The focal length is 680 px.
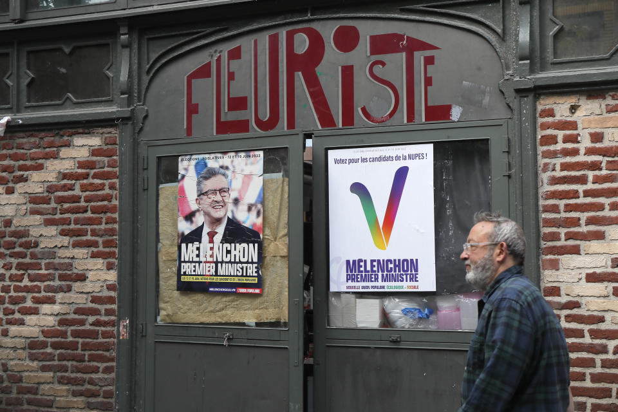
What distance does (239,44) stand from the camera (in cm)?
588

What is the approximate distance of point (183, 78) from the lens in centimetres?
601

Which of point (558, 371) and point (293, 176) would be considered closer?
point (558, 371)

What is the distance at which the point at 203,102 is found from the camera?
19.5ft

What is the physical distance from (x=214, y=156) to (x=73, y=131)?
1499 millimetres

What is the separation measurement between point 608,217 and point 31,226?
497 cm

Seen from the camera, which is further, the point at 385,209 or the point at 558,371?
the point at 385,209

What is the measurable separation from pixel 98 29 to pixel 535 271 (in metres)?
4.38

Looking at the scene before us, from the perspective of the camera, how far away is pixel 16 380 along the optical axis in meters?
6.29

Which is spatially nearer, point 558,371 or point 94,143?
point 558,371

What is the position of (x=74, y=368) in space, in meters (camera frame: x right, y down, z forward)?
(-2.14, 1.48, 6.17)

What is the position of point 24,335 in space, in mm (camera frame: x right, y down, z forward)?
(-2644, 1201, 6289)

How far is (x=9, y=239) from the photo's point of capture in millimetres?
6379

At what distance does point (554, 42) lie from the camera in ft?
16.8

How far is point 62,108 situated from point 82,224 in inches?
44.4

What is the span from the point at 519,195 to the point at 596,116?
790 mm

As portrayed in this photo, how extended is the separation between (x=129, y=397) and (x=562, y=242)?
12.7 feet

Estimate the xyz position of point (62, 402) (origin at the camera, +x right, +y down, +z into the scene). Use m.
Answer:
(-2.25, 1.79, 6.18)

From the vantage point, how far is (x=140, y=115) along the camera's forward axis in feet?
19.9

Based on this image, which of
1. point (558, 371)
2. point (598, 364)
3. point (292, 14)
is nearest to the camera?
point (558, 371)

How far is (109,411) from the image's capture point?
6059 millimetres

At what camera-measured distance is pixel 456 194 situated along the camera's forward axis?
524cm

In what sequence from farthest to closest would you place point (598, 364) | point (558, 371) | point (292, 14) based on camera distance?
1. point (292, 14)
2. point (598, 364)
3. point (558, 371)
